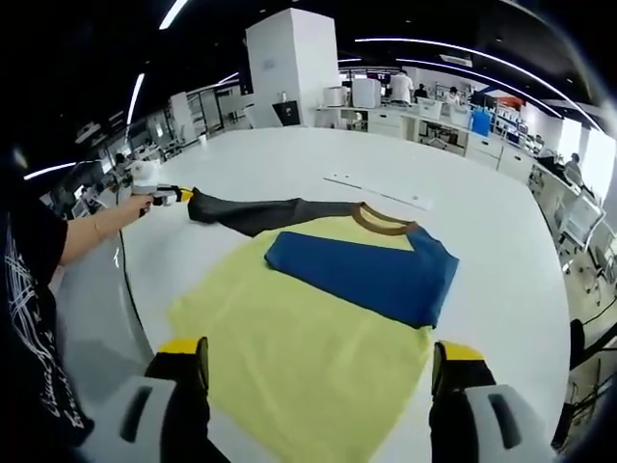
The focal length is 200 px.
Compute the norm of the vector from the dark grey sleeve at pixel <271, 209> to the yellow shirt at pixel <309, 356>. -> 32.8 centimetres.
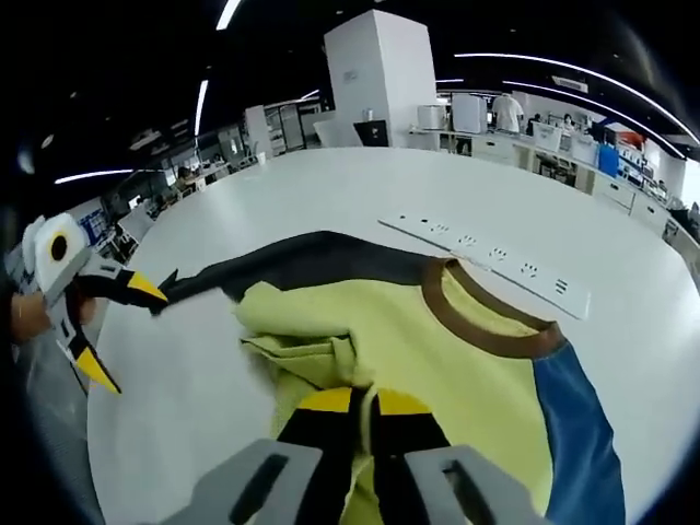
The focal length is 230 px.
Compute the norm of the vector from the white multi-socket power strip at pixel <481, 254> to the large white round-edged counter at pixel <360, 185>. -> 34.0 centimetres.
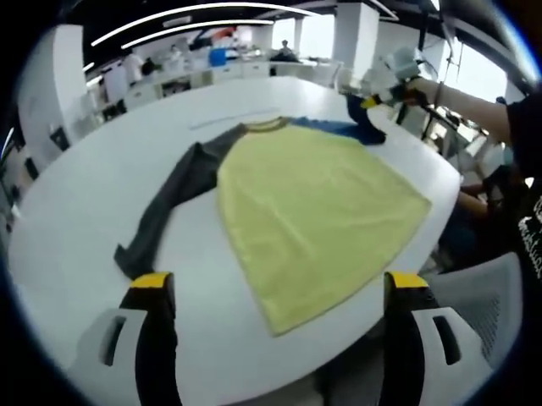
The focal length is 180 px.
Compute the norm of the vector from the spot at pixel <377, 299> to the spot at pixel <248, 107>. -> 60.6 centimetres.
